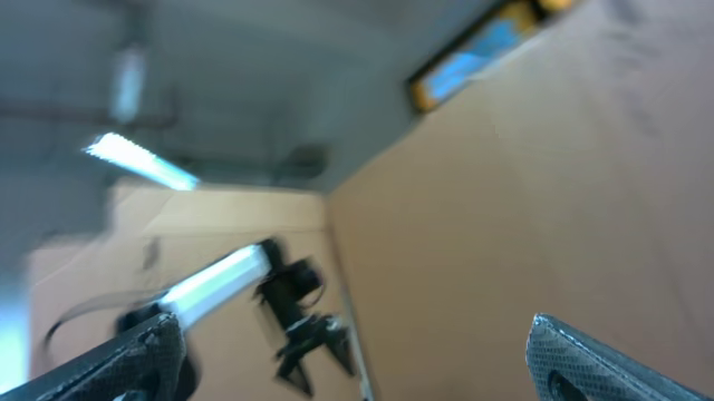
From where the picture was taken, pixel (485, 368) is about 72.9 cm away.
Looking through the camera, pixel (411, 29) is about 179.7 cm away.
Measured in 3D, the distance from pixel (485, 368) to pixel (614, 59) is 60.2 cm.
Pixel (462, 354) has a depth from the camera of 76.9 cm.
Going straight from pixel (688, 68) to pixel (570, 153) covers 17.9 cm.
The estimated distance from pixel (411, 29) to pixel (42, 295) is 175.3 cm.
In the comparison between pixel (614, 59) and pixel (42, 295), the closer to the camera is pixel (614, 59).
